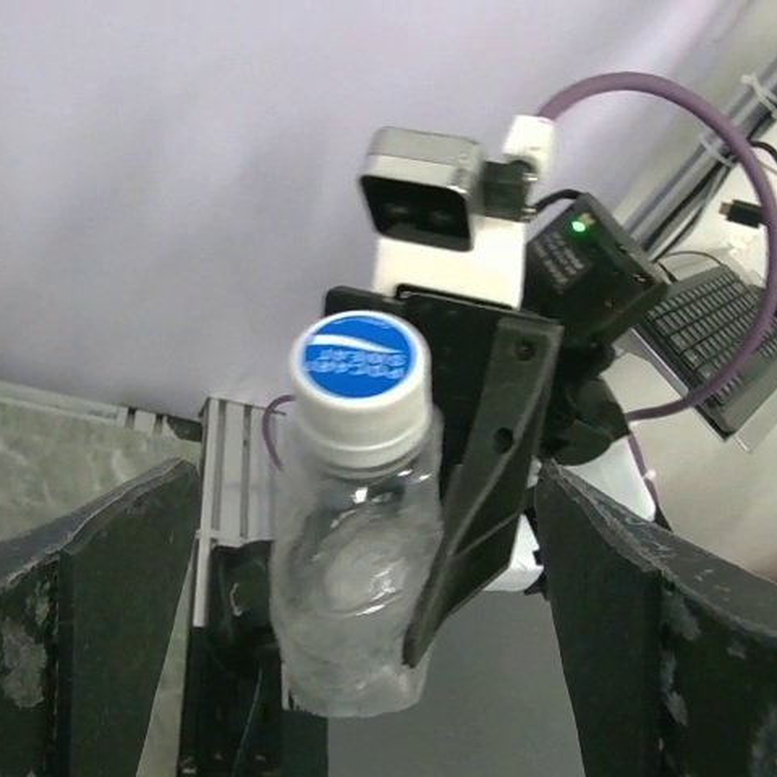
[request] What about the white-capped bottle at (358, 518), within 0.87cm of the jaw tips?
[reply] nope
